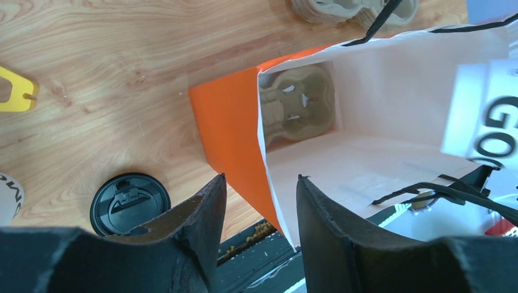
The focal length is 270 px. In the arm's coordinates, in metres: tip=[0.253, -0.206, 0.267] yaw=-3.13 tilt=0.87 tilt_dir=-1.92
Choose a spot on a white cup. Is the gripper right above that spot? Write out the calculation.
White cup: pixel (482, 91)
Going straight down, the gripper lands at: (194, 144)
Gap right in the image: about 0.208 m
Gap up in the image: about 0.062 m
Image right, in the arm's axes = (cos(yaw), sin(yaw)) = (cos(-3.13), sin(-3.13)) = (-1.000, -0.012)
Image up, in the arm's axes = (-sin(yaw), cos(yaw)) = (0.012, -1.000)
Move = gap right * image right + gap up * image up = 0.208 * (-1.000, -0.012) + 0.062 * (0.012, -1.000) = (-0.207, -0.064) m
New position = tip + move = (0.253, -0.206) + (-0.207, -0.064) = (0.046, -0.270) m
Distance to move = sqrt((-0.207)^2 + (-0.064)^2) = 0.217 m
Lined up (within 0.02 m)? 0.217 >= 0.02, so no
